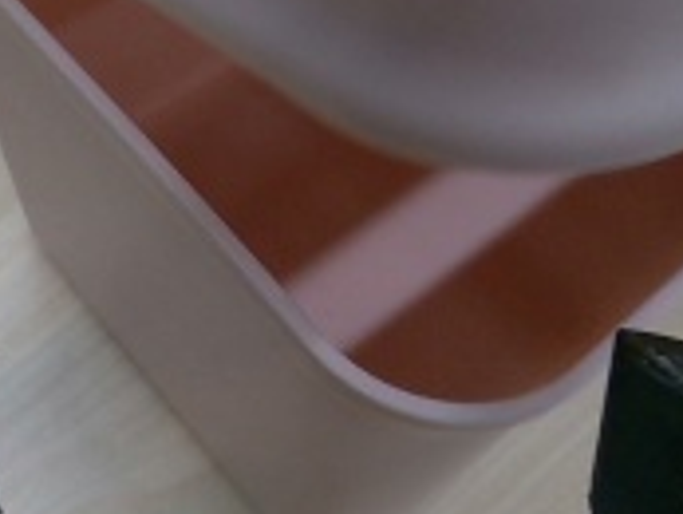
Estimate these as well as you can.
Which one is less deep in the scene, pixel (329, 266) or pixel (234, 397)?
pixel (234, 397)

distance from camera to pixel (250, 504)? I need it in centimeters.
22.5

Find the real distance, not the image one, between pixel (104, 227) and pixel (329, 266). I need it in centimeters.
10.0

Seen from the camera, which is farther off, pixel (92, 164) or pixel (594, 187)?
pixel (594, 187)

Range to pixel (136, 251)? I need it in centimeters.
16.5

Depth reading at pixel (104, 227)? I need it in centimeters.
17.5

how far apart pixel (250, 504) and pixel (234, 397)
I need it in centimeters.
6.4

